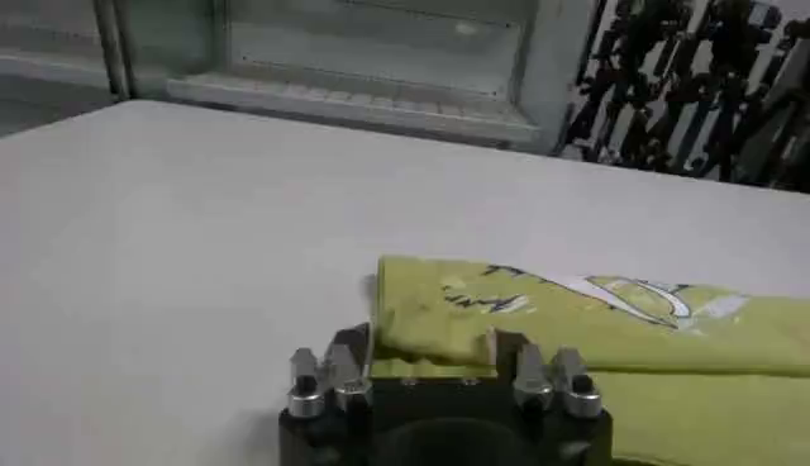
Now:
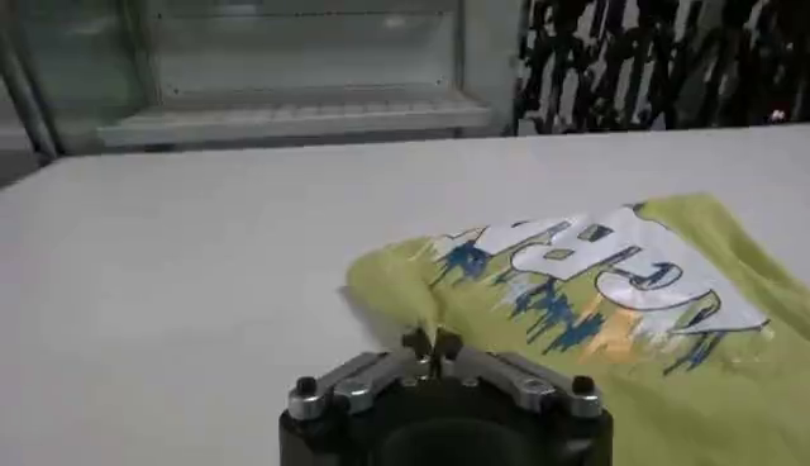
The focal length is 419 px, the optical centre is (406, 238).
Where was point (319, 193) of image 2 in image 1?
[353, 174]
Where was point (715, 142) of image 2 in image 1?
[757, 201]
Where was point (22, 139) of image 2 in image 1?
[102, 79]
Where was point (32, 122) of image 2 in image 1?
[114, 65]
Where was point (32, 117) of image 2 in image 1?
[115, 61]
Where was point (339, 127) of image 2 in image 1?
[389, 119]
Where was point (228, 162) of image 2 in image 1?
[277, 131]
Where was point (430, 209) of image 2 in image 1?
[453, 209]
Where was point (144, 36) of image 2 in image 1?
[227, 2]
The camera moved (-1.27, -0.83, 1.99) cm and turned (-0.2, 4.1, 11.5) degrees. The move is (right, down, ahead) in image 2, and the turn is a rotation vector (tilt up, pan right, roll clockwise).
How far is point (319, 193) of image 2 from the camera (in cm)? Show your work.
Same point in image 1: (353, 174)
Lens distortion: small
Without the rotation = (353, 174) rotated by (0.2, -4.1, -11.5) degrees = (310, 187)
Parallax in x = 310 - 319 = -9 px, too small to triangulate
Estimated depth ~ 42.0 cm
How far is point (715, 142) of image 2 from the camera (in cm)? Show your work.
Same point in image 1: (757, 201)
Lens distortion: small
Without the rotation = (757, 201) rotated by (0.2, -4.1, -11.5) degrees = (696, 139)
Parallax in x = 696 - 715 = -19 px
Pixels from centre = 696 - 406 = 290 px
Depth = (focal length * move right - pixels from centre * move ahead) / parallax = (419 * (-1.27) - 290 * 1.99) / (-19) = (-532.13 - 577.1) / (-19) = -1109.23 / (-19) = 58.4 cm
